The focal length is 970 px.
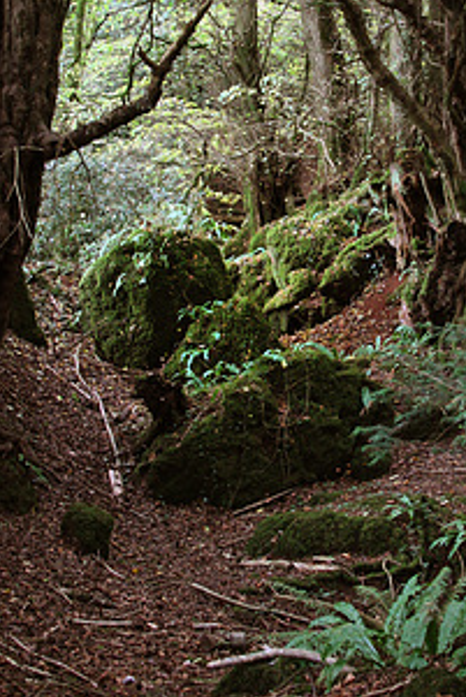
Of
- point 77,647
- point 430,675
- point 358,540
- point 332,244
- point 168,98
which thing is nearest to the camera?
point 430,675

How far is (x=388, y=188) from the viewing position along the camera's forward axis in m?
9.85

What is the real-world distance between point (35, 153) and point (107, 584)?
2.50 m

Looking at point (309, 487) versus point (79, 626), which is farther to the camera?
point (309, 487)

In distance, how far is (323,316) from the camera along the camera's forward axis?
9.56 metres

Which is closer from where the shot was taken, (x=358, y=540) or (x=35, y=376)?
(x=358, y=540)

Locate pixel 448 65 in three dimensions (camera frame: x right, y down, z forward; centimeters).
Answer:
(181, -237, 783)

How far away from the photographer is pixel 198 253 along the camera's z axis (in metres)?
9.38

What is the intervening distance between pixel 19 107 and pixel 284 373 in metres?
2.71

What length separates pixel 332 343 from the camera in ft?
29.2

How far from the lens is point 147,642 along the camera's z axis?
441cm

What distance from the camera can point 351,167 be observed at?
1167 centimetres

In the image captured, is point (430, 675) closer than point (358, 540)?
Yes

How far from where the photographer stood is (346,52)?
11.5 metres

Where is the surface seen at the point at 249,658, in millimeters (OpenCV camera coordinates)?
(71, 1219, 4055)

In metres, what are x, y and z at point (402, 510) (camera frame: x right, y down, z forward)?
(0.88, 0.82, 5.11)

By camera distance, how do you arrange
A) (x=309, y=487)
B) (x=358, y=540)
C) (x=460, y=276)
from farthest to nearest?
1. (x=460, y=276)
2. (x=309, y=487)
3. (x=358, y=540)

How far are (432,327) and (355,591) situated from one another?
11.1ft

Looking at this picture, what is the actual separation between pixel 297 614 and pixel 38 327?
4396mm

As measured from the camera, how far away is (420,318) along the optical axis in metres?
8.19

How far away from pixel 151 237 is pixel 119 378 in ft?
4.95

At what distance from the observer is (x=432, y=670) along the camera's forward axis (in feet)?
11.6

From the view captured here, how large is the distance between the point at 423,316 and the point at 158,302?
242 cm
